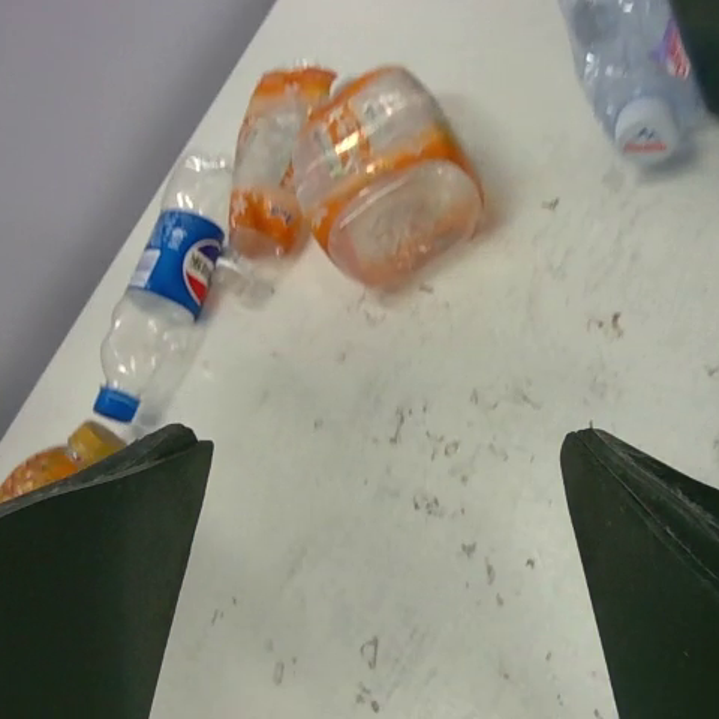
If the orange bottle at (33, 472) and the blue-capped bottle at (152, 340) swapped places, would the orange bottle at (33, 472) end up farther right in the picture? Yes.
Which way, left or right in the camera view, would the blue-capped bottle at (152, 340) need to slide to close the horizontal gap with the orange bottle at (33, 472)? Left.
